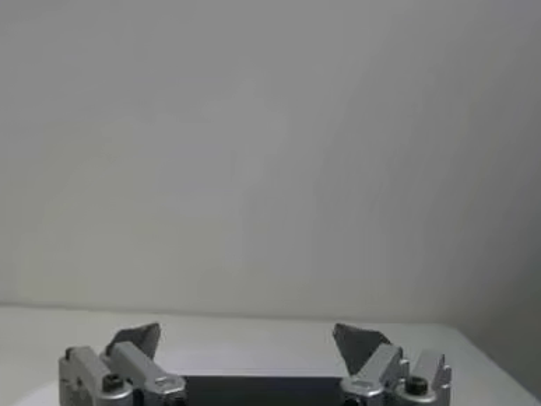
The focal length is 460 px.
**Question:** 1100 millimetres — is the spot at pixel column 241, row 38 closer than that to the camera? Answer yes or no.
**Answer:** yes

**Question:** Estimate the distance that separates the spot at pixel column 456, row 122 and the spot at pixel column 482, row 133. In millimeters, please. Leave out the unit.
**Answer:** 35

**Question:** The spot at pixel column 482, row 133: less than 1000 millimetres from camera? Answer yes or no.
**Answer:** yes

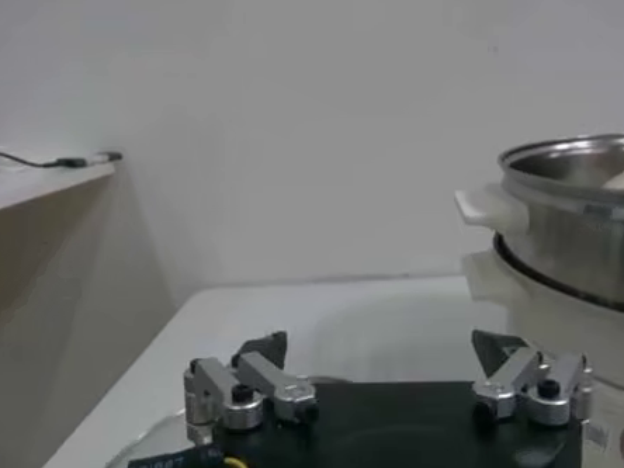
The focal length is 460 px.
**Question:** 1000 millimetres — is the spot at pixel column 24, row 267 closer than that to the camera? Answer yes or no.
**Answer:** yes

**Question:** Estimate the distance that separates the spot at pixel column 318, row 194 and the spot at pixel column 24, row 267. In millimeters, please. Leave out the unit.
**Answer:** 486

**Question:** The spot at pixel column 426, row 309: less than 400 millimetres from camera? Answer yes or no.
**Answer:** no

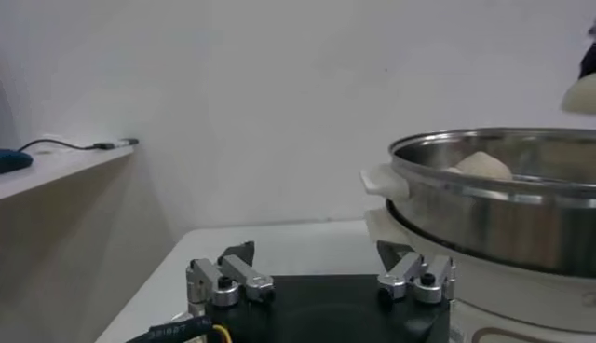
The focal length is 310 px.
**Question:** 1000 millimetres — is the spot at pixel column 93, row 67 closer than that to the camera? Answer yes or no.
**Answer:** yes

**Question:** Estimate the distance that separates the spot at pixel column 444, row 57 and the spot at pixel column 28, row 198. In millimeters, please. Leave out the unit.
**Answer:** 967

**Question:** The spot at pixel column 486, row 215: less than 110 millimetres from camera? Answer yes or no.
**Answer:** no

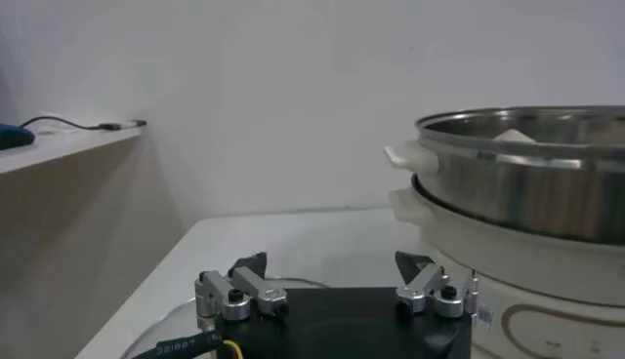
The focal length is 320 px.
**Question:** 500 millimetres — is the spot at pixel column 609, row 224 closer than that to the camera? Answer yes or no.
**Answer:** yes

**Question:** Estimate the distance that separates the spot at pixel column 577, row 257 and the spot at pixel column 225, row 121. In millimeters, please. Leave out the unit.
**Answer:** 590

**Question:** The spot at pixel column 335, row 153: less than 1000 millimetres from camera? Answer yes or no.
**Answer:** yes

